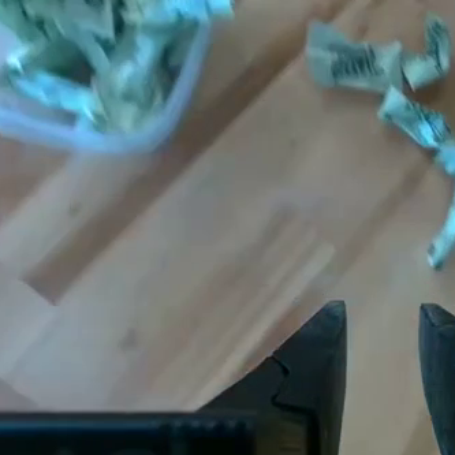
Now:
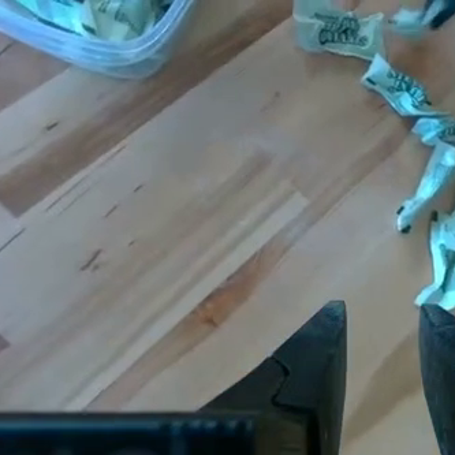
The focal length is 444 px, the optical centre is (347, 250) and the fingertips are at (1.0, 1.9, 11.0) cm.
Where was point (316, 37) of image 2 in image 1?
[330, 72]
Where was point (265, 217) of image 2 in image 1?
[295, 272]
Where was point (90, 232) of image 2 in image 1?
[125, 309]
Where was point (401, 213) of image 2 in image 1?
[431, 251]
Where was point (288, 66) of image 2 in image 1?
[303, 109]
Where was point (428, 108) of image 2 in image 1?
[449, 136]
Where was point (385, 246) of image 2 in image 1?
[419, 285]
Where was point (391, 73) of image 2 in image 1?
[407, 104]
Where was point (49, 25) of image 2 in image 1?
[57, 119]
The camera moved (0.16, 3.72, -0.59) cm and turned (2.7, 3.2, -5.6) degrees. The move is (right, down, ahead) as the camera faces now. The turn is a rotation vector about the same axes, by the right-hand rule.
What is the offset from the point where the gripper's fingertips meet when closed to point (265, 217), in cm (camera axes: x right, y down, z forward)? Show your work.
In image 1: (295, 272)
Lens distortion: small
Corrected for the turn = (295, 272) rotated by (-2.7, -3.2, 5.6) degrees = (267, 287)
Shift in y = 287 - 217 = 70 px
Pixels from centre = 287 - 250 = 37 px
Depth = (focal length * move down - pixels from centre * move ahead) / shift = (444 * 3.72 - 37 * (-0.59)) / 70 = (1651.68 - (-21.83)) / 70 = 1673.51 / 70 = 23.9 cm
Right of the camera = (x - centre x) * depth / focal length = (265 - 347) * 23.9 / 444 = -4.4 cm
Down from the camera = (y - centre y) * depth / focal length = (217 - 250) * 23.9 / 444 = -1.8 cm
From the fingertips = (right, down, depth) - fingertips = (-4.4, -1.8, 23.9) - (1.0, 1.9, 11.0) = (-5.4, -3.7, 12.9) cm
Between the fingers? no
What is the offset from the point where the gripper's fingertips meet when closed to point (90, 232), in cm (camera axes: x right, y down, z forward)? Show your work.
In image 1: (125, 309)
Lens distortion: small
Corrected for the turn = (125, 309) rotated by (-2.7, -3.2, 5.6) degrees = (86, 308)
Shift in y = 308 - 232 = 76 px
Pixels from centre = 308 - 250 = 58 px
Depth = (focal length * move down - pixels from centre * move ahead) / shift = (444 * 3.72 - 58 * (-0.59)) / 76 = (1651.68 - (-34.22)) / 76 = 1685.9 / 76 = 22.2 cm
Right of the camera = (x - centre x) * depth / focal length = (90 - 347) * 22.2 / 444 = -12.8 cm
Down from the camera = (y - centre y) * depth / focal length = (232 - 250) * 22.2 / 444 = -0.9 cm
From the fingertips = (right, down, depth) - fingertips = (-12.8, -0.9, 22.2) - (1.0, 1.9, 11.0) = (-13.8, -2.8, 11.2) cm
Between the fingers? no
